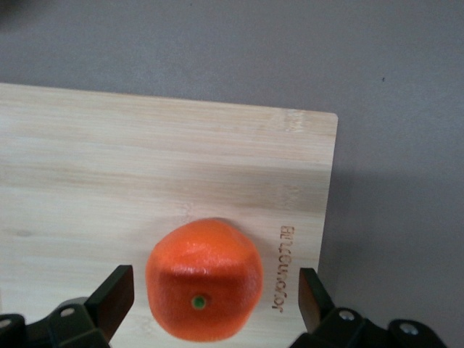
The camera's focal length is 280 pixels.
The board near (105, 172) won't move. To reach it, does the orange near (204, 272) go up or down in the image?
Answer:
up
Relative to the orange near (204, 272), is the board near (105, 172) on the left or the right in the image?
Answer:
left
